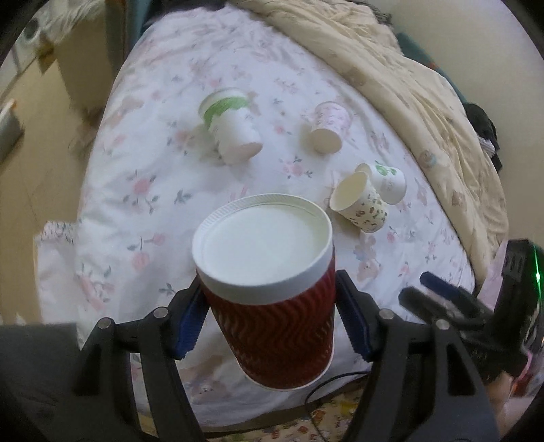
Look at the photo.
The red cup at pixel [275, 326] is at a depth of 8.0 cm.
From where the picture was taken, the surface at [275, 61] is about 38.6 cm away.
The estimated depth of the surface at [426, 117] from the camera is 48.9 cm.
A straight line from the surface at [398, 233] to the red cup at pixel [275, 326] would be 35.1 cm long.
